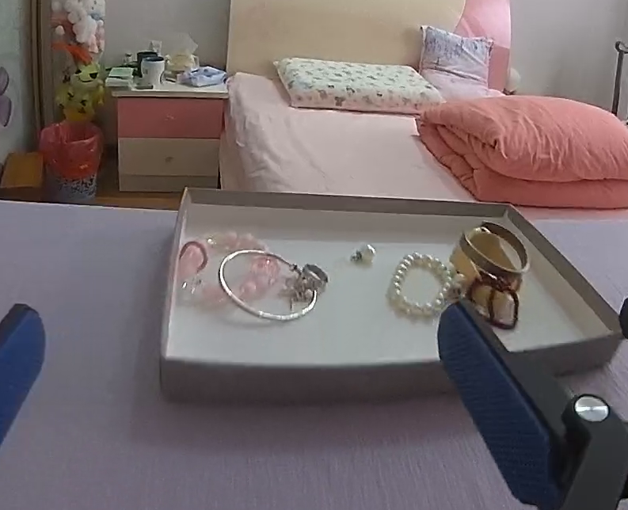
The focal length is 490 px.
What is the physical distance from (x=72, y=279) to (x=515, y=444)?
12.59 inches

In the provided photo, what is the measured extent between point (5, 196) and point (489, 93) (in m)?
2.08

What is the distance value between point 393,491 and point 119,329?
191mm

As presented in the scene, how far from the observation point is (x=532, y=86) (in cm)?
250.4

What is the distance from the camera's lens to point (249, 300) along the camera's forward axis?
0.33 metres

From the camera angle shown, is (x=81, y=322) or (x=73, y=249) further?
(x=73, y=249)

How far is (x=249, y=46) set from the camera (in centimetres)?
195.8

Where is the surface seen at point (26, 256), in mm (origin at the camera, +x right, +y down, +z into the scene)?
(-221, 8, 331)

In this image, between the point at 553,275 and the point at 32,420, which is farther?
the point at 553,275

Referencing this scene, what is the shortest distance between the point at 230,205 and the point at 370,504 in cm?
27.3

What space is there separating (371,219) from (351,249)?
4.3cm

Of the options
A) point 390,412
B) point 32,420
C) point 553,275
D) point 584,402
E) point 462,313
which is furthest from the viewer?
point 553,275

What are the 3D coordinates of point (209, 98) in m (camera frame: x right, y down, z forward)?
(-0.399, -0.601, 1.776)

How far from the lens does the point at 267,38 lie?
1959 mm

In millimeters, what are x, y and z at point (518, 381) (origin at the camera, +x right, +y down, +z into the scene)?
(40, 25, 86)

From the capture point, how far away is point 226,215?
0.41 m

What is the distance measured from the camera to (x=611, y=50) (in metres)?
2.53

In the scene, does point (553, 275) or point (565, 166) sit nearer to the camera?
point (553, 275)

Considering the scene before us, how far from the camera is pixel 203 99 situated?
1.77 metres

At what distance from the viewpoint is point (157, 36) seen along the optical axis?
189.5 cm

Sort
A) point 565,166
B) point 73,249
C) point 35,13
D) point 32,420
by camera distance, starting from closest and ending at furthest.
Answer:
1. point 32,420
2. point 73,249
3. point 565,166
4. point 35,13

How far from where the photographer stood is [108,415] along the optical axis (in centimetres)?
23.4

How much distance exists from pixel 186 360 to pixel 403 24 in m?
2.20
